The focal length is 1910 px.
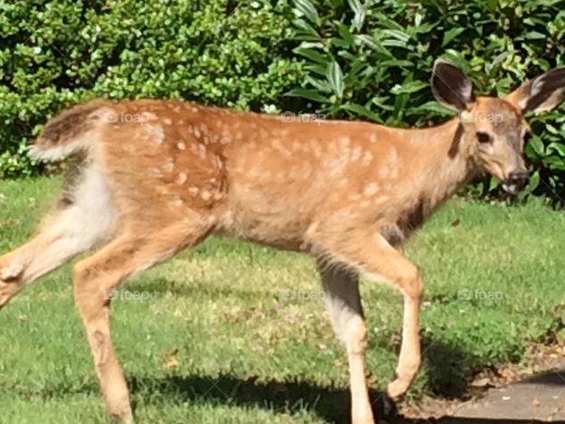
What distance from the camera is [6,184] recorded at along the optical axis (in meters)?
12.8

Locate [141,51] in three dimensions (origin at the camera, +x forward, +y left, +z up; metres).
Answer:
(12.92, 0.96, 1.08)

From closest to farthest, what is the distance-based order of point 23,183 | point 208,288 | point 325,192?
point 325,192, point 208,288, point 23,183

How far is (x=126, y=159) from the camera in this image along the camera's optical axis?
833 centimetres

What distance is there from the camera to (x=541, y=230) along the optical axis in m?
12.1

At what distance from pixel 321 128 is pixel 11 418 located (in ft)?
6.49

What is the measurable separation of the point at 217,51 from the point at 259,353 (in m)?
4.07

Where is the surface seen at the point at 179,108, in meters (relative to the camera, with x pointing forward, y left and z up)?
(8.60, 0.47, 0.47)

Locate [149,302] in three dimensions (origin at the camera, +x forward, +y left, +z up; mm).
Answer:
(10225, 713, -485)

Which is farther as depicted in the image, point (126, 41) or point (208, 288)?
point (126, 41)

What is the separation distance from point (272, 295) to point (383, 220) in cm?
195

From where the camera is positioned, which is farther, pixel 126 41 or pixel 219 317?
pixel 126 41

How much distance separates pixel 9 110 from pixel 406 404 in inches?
193

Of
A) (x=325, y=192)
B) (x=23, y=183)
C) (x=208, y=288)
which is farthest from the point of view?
(x=23, y=183)

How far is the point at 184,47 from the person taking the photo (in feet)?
42.4

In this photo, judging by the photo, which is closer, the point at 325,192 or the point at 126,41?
the point at 325,192

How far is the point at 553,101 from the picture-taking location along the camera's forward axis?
352 inches

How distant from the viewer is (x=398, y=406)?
8848 mm

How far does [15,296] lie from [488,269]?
8.97 ft

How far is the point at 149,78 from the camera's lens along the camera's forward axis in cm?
1283

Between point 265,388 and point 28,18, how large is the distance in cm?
508

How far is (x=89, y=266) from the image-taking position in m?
8.20

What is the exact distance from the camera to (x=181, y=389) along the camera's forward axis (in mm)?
8613
